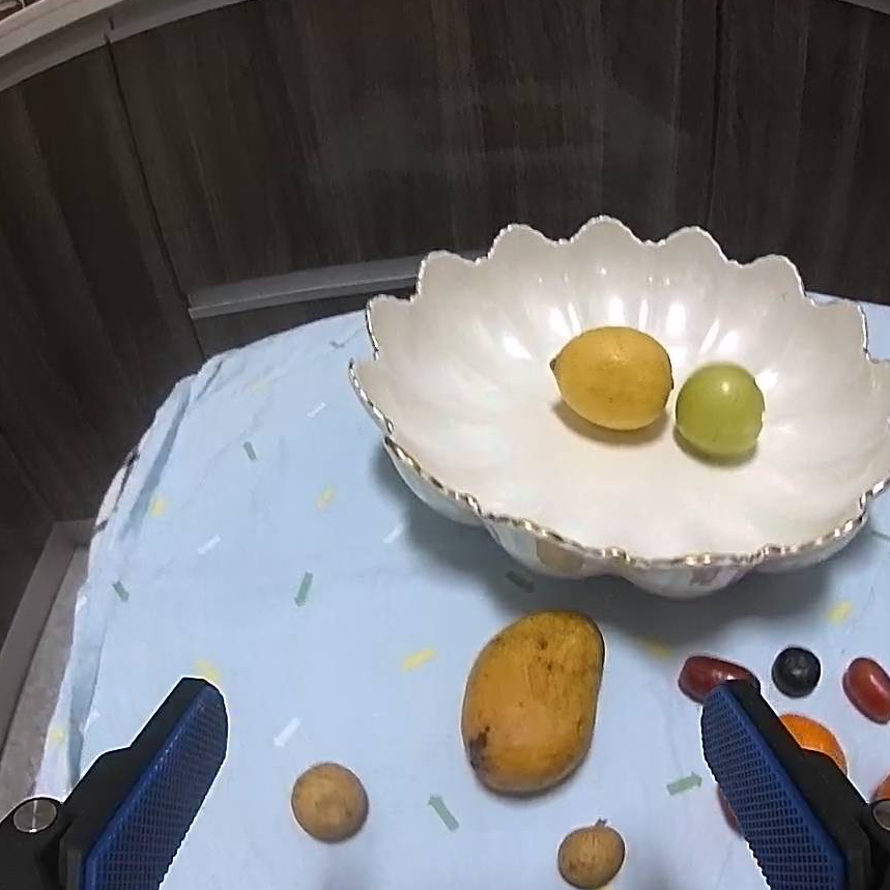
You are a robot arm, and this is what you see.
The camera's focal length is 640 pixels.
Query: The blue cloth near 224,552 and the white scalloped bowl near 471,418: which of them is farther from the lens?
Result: I'd go with the white scalloped bowl.
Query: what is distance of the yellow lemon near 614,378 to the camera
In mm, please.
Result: It's about 308 mm away.
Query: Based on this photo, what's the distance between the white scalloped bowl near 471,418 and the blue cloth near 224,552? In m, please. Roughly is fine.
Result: 0.15 m or so.
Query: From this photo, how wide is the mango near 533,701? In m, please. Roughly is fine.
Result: Maybe 0.05 m.
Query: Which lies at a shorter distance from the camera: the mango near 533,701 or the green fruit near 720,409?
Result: That's the mango.
